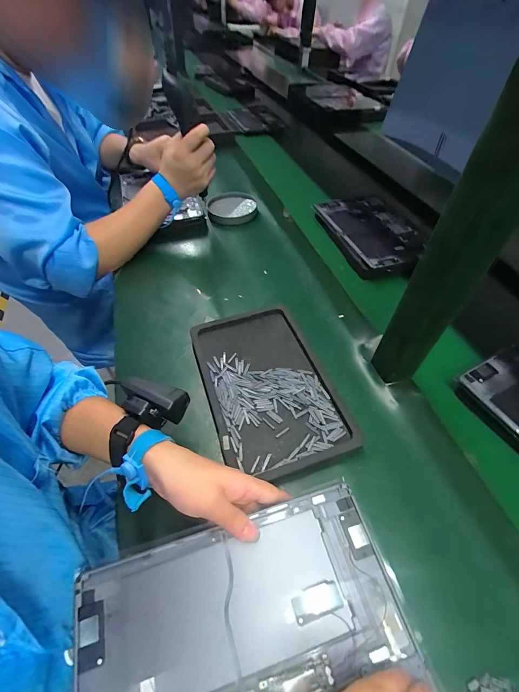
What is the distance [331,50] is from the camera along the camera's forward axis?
1.567 m

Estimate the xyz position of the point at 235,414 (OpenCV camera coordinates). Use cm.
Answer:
(-2.9, 8.5, 39.1)

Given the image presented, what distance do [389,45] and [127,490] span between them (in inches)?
90.38

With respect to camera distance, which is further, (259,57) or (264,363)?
(259,57)

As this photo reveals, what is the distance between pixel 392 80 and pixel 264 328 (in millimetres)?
1537

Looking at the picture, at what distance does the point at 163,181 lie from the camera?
22.78 inches

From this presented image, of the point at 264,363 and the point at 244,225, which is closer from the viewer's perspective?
the point at 264,363

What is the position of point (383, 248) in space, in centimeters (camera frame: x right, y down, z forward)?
(23.9, -18.8, 60.7)

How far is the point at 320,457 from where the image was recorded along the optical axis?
35.2cm

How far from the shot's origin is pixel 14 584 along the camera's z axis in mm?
228

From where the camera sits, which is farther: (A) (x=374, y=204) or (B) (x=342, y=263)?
(A) (x=374, y=204)

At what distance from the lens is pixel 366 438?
0.386m

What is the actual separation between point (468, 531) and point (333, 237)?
53.0 cm

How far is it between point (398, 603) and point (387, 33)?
7.381 ft

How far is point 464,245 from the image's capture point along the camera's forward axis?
0.287 meters

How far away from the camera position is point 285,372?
42.6 cm

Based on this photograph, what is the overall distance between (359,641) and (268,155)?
1.031 m

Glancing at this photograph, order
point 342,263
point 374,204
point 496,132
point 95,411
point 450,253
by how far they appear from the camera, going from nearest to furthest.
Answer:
point 496,132 < point 450,253 < point 95,411 < point 342,263 < point 374,204

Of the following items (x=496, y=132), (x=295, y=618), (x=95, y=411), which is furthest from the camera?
(x=95, y=411)

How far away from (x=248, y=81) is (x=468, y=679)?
1.822 metres

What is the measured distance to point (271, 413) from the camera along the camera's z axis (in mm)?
391

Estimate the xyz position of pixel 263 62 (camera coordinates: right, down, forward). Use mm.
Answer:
(23, -1595, 1770)

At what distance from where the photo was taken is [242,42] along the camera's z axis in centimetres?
198.9
